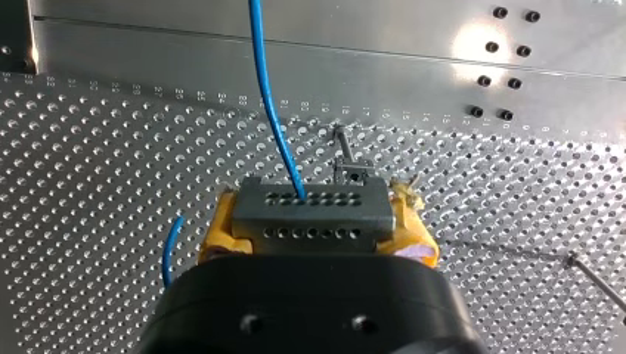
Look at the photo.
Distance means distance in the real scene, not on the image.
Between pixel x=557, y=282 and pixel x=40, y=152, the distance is 57.5 cm.
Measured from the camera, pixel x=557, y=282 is 51.5 cm away.
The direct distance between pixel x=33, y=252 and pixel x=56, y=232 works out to 4.0 cm.
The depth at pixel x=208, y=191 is 46.3 cm.
